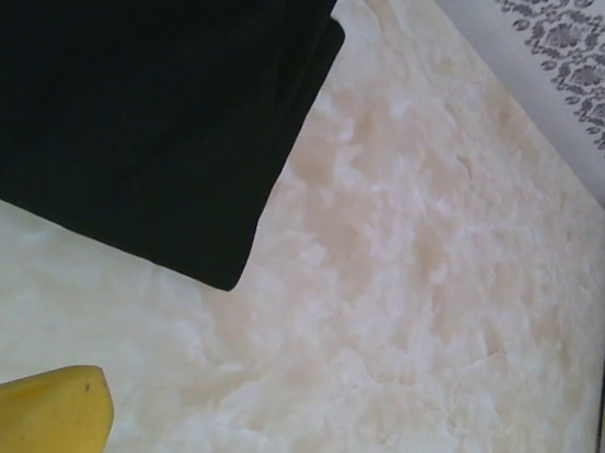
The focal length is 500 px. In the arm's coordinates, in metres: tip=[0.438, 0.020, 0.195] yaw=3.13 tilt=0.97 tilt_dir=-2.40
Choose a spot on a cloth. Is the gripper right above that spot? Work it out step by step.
Cloth: pixel (150, 48)
Spot straight below the gripper: (60, 331)
Gap right in the picture: about 0.018 m
Gap up in the picture: about 0.127 m
Picture right, in the arm's axes = (cos(yaw), sin(yaw)) = (cos(3.13), sin(3.13)) = (-1.000, 0.012)
Picture up, in the arm's axes = (-sin(yaw), cos(yaw)) = (-0.012, -1.000)
Move = gap right * picture right + gap up * picture up = 0.018 * (-1.000, 0.012) + 0.127 * (-0.012, -1.000) = (-0.020, -0.127) m
Target = tip + move = (0.438, 0.020) + (-0.020, -0.127) = (0.418, -0.107) m
Length of the move = sqrt((-0.020)^2 + (-0.127)^2) = 0.129 m
Lined up (within 0.02 m)? 0.129 >= 0.02, so no
